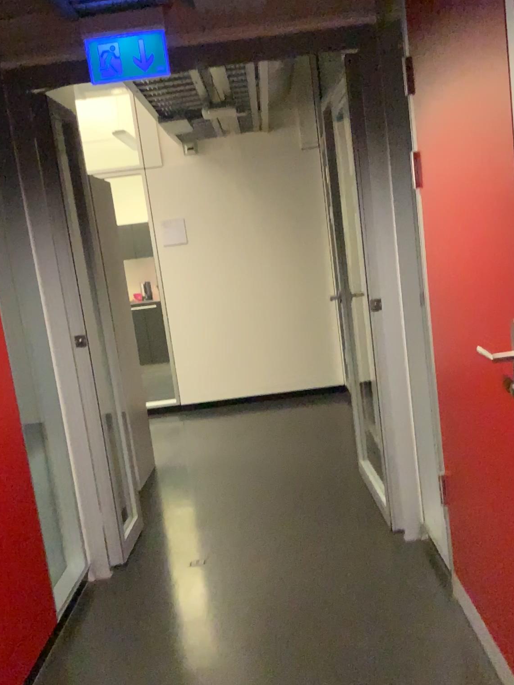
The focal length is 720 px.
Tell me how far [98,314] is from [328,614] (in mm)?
1895

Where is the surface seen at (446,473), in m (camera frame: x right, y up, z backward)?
(0.63, -0.43, -2.35)

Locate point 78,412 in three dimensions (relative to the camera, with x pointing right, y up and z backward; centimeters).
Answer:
(-78, -31, -317)

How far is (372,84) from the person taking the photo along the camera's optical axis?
2938 millimetres

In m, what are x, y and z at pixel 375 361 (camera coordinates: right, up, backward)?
(0.54, -0.09, -3.24)

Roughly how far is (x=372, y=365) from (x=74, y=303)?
4.49 ft

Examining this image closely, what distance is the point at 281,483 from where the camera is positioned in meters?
4.18

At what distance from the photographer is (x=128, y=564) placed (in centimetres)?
330

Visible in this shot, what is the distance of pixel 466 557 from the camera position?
7.36 feet

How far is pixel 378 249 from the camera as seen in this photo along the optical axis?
309cm

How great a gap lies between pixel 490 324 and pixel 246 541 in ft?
6.52

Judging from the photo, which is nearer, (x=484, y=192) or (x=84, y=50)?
(x=484, y=192)

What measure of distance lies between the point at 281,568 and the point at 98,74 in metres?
2.18

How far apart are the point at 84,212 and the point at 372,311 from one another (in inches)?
56.7

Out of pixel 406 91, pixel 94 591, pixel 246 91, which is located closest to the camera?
pixel 406 91

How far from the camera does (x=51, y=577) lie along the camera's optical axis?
2.93m

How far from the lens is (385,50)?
2.66 metres

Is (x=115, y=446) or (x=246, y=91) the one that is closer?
(x=115, y=446)

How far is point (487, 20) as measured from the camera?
155cm

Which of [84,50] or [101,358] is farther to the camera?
[101,358]

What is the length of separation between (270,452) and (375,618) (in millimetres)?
2292

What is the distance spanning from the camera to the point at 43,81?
303 cm

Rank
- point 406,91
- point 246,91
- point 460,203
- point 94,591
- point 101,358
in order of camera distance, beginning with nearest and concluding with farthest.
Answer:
point 460,203
point 406,91
point 94,591
point 101,358
point 246,91
